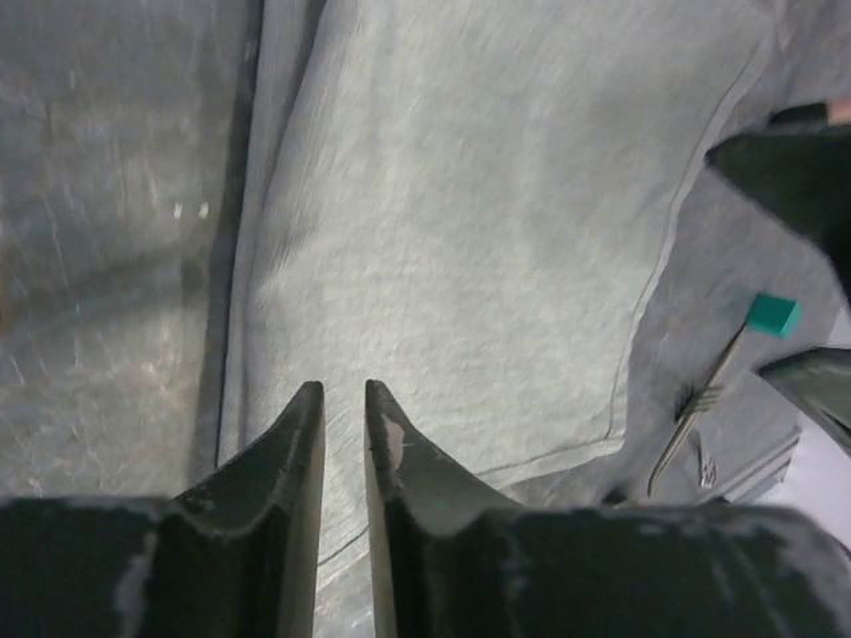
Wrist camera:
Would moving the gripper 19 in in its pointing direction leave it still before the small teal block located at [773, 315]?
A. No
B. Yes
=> A. No
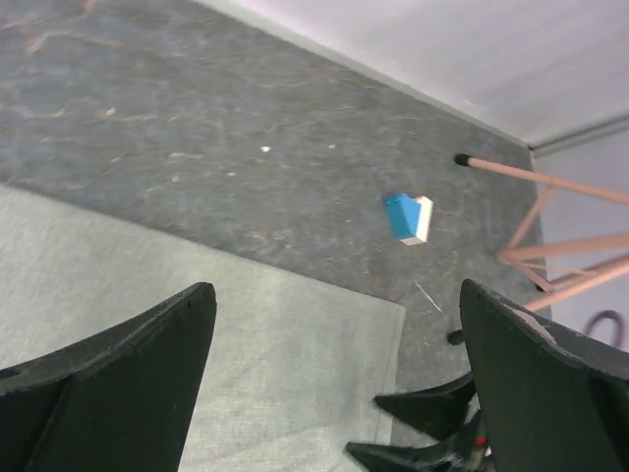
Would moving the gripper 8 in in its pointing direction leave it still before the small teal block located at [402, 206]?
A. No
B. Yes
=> B. Yes
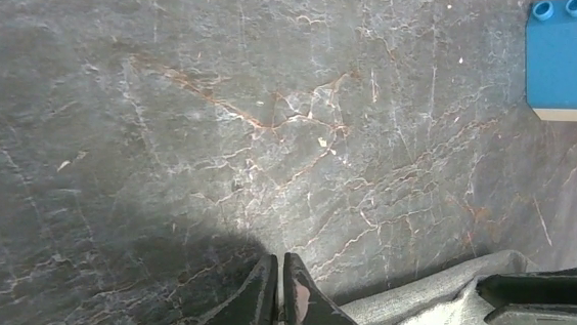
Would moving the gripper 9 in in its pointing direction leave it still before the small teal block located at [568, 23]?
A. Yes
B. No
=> B. No
